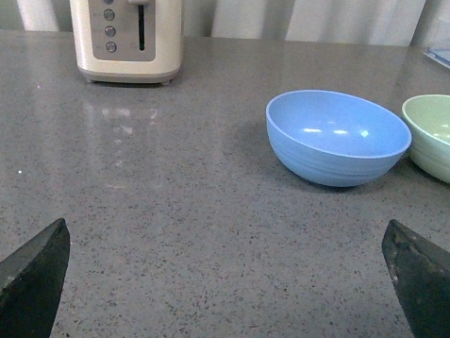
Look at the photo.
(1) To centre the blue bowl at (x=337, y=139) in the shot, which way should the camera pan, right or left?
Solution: right
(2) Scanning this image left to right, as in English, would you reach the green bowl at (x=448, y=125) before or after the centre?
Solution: after
